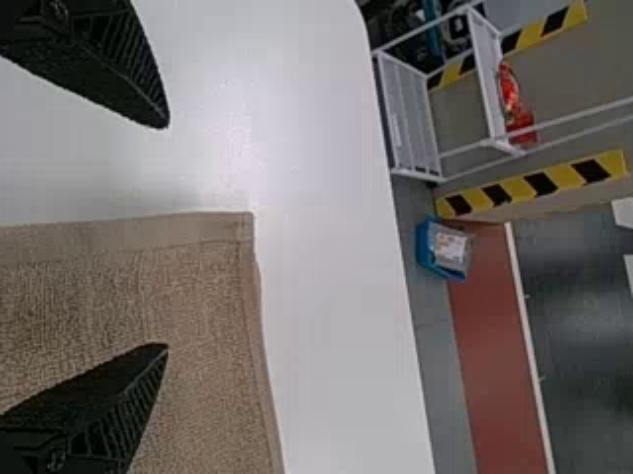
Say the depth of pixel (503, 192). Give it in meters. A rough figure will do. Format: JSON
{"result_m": 1.84}
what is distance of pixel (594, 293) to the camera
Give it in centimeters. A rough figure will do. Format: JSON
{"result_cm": 393}
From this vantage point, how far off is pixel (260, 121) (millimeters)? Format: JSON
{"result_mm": 300}
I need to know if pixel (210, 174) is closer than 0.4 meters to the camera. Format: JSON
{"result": true}
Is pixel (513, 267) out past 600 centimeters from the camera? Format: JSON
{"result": false}
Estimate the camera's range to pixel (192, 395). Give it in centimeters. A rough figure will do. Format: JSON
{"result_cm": 22}
